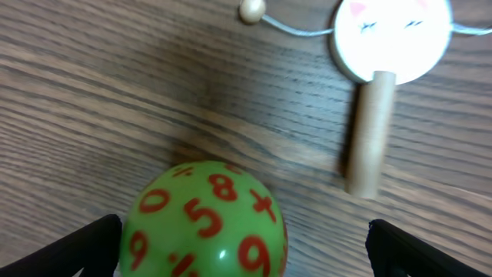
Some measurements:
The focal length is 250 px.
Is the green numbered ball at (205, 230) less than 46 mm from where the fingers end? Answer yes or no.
yes
